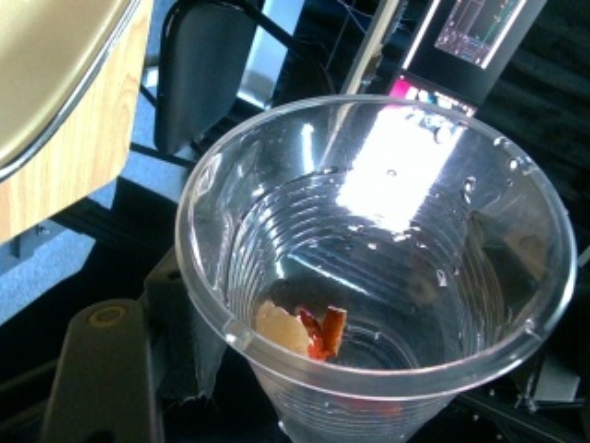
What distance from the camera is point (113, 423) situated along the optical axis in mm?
49

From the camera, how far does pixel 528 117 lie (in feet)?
6.47

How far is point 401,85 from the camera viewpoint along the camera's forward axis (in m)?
1.68

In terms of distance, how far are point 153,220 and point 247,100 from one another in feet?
2.55

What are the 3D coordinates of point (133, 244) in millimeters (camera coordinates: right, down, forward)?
(-505, 72, 1276)

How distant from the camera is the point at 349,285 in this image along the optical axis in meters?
0.12

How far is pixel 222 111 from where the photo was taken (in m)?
1.18

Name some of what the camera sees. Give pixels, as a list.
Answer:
- clear plastic cup [377, 268]

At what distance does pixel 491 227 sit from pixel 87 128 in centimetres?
35.5

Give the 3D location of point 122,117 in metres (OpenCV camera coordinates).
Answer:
(-0.168, -0.102, 0.396)

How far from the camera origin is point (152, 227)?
1.32 meters

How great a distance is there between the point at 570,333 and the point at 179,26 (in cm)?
85.6

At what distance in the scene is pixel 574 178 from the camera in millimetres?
2055

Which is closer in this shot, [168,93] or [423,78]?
[168,93]

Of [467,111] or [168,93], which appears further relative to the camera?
[467,111]

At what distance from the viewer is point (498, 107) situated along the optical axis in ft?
6.53

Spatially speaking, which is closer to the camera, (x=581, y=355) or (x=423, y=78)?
(x=581, y=355)

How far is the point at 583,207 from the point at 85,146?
2486mm
